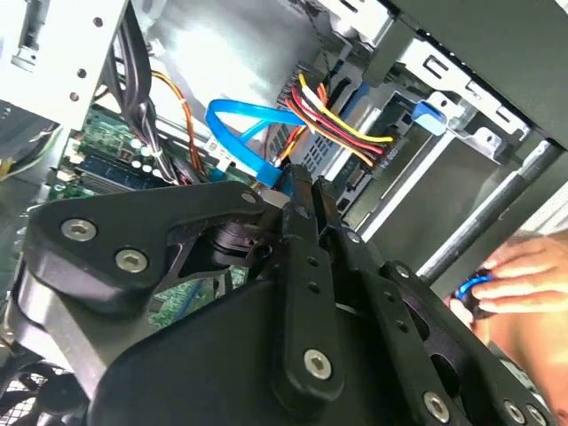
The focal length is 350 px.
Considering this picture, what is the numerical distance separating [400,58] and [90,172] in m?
0.244

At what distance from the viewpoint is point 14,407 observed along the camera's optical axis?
29.2 cm

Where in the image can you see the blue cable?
(244, 120)

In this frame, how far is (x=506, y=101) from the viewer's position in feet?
0.516

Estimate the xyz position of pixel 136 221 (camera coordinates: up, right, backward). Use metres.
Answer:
(-0.002, -0.033, -0.079)

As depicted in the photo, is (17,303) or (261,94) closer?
(17,303)

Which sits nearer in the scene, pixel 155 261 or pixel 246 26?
pixel 155 261

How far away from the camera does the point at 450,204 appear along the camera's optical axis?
8.82 inches

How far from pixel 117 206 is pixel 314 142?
0.163 m

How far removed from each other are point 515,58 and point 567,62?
0.025 m

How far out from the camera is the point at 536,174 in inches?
7.06

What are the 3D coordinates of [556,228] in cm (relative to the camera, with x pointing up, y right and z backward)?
(-2.2, 35.8, -45.4)

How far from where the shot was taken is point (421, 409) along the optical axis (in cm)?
6.2

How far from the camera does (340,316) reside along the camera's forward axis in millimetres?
87

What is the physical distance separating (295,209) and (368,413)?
0.219 ft

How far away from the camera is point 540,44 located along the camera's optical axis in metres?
0.143

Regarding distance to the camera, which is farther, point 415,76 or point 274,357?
point 415,76

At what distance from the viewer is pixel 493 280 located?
0.420m
